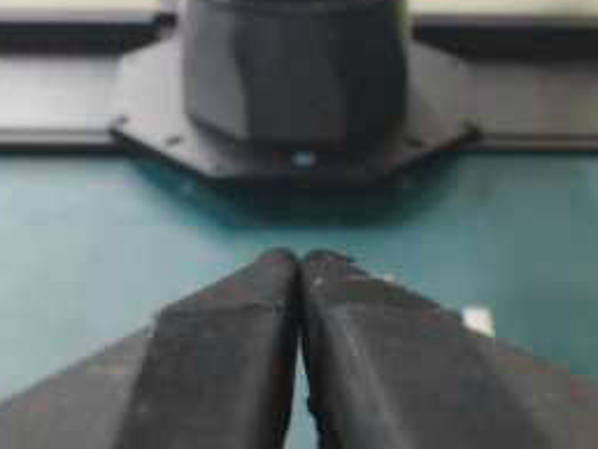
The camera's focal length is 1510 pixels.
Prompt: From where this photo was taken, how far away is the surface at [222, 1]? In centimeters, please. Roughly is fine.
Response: 75 cm

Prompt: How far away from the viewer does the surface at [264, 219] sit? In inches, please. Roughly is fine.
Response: 30 in

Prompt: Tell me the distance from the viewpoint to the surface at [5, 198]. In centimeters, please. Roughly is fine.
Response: 79 cm

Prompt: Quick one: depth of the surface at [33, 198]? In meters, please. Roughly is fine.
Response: 0.79 m

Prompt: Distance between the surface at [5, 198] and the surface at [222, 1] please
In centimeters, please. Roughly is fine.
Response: 16 cm

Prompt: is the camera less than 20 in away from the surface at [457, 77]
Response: no

